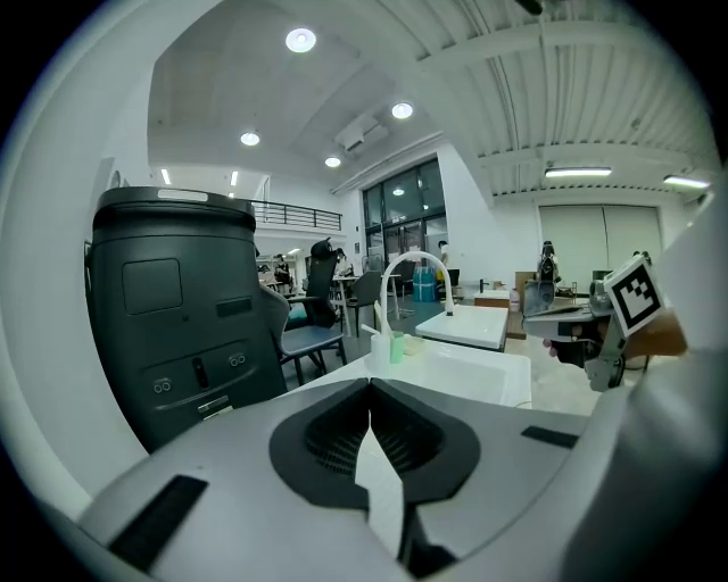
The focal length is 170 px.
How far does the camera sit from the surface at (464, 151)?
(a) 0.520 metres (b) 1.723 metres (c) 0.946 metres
(b)
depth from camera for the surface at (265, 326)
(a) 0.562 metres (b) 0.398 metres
(a)
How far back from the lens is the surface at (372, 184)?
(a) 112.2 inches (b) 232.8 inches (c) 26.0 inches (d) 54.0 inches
(b)
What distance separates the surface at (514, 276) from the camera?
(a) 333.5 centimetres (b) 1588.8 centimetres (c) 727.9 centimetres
(a)
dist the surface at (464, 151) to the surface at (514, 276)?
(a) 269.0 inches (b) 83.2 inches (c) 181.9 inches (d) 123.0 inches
(d)
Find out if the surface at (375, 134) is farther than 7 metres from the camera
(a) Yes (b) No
(b)
